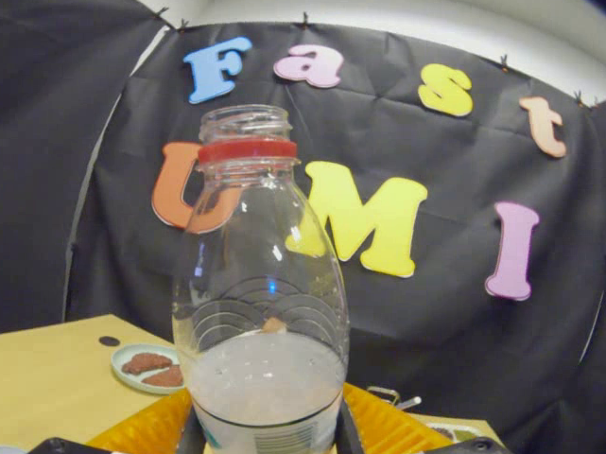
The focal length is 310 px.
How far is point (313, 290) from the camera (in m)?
0.095
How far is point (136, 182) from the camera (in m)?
1.014
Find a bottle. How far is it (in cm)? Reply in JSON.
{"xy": [257, 284], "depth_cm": 9.2}
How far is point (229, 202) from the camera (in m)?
0.096
